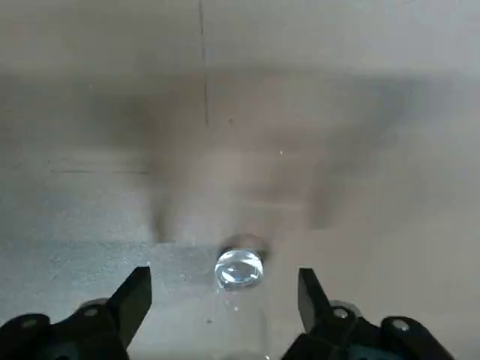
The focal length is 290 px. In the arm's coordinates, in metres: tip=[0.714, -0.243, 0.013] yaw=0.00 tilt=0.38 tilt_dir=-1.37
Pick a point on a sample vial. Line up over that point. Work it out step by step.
Sample vial: at (238, 268)
Going straight down, the gripper lands at: (225, 263)
Gap right in the image ≈ 0.007 m
Gap up in the image ≈ -0.004 m
Image right, in the arm's axes = (cos(yaw), sin(yaw)) = (cos(0.00), sin(0.00)) = (1.000, 0.000)
Image up, in the arm's axes = (-sin(yaw), cos(yaw)) = (0.000, 1.000)
Move = gap right · image right + gap up · image up = 0.007 · (1.000, 0.000) + (-0.004) · (0.000, 1.000) = (0.007, -0.004) m
Target = tip + move = (0.714, -0.243) + (0.007, -0.004) = (0.721, -0.247) m
Distance to move = √(0.007² + (-0.004)²) = 0.008 m
Lined up before the move (within 0.02 m)? 0.008 < 0.02, so yes
